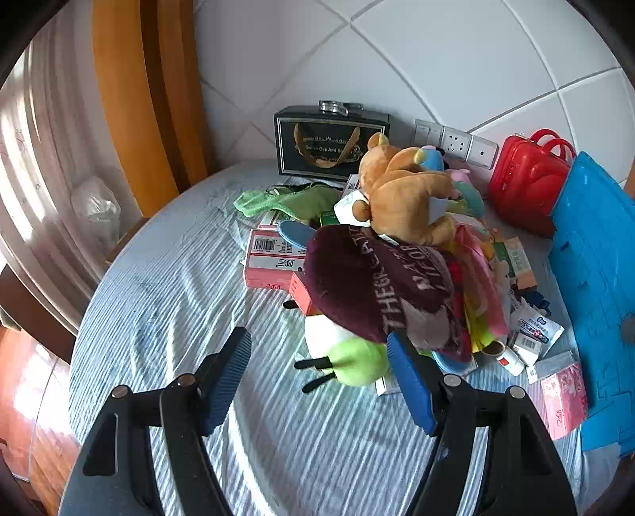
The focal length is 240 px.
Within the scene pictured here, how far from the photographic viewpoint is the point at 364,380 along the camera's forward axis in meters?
0.212

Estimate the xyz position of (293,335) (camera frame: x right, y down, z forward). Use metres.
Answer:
(-0.032, 0.095, 0.327)

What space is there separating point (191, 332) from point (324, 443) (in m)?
0.245

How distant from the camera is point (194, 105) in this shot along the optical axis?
548mm

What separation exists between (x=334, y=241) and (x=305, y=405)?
0.652 feet

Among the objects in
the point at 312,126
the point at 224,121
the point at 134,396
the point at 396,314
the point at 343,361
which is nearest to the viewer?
the point at 134,396

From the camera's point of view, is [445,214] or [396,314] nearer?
[396,314]

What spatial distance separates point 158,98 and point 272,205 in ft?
1.874

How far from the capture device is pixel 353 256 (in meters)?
0.238

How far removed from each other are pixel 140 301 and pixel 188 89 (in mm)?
599

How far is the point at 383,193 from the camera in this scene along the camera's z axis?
0.250m

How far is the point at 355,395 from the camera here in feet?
0.897

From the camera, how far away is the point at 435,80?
42.2cm

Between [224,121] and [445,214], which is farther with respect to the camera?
[224,121]

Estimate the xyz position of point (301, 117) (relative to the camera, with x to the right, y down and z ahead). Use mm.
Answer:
(-36, -347, 494)

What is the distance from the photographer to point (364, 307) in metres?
0.178

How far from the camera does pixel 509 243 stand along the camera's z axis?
16.06 inches
